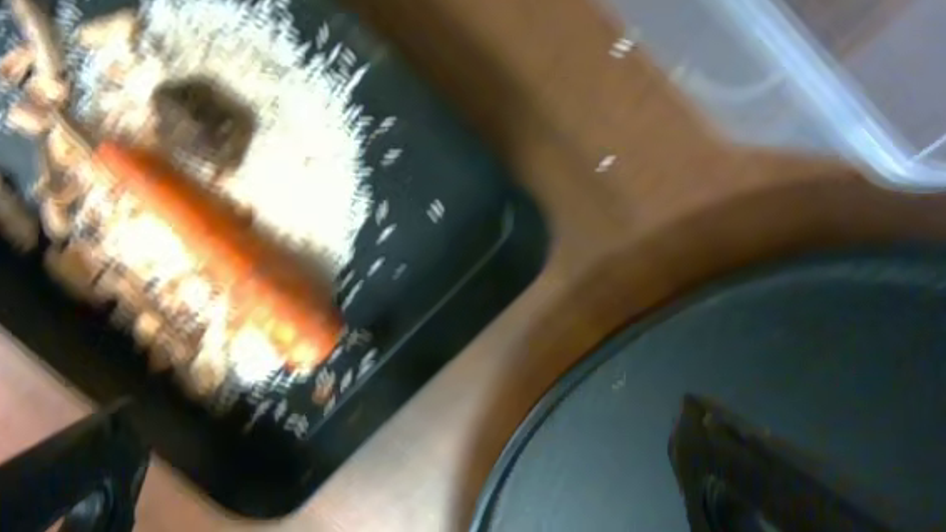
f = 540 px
The Euclidean distance from the gripper fingertips to the black rectangular tray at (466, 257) is 156 millimetres.
